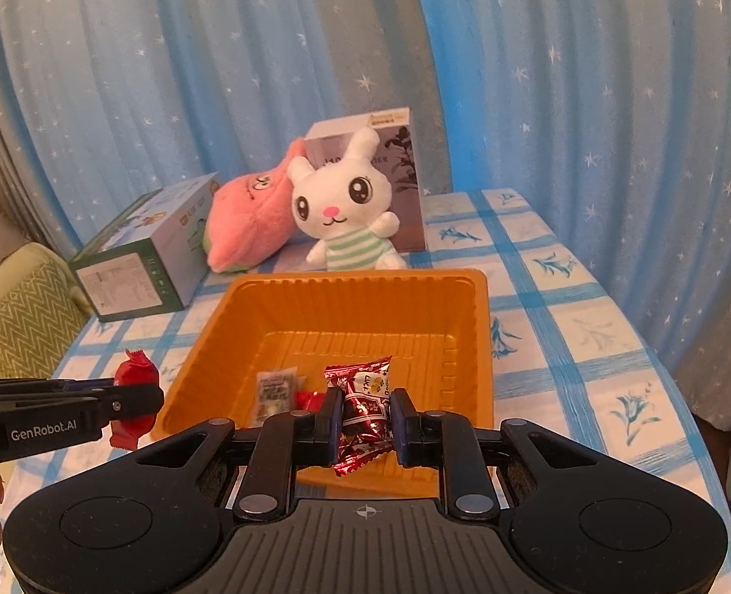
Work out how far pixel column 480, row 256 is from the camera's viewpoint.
roughly 18.6 inches
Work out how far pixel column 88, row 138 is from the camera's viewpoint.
roughly 30.8 inches
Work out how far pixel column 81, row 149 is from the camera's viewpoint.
roughly 32.0 inches
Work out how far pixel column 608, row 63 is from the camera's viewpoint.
roughly 16.4 inches
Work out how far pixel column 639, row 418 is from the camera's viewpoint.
roughly 9.7 inches
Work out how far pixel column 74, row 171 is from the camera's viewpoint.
roughly 34.6 inches
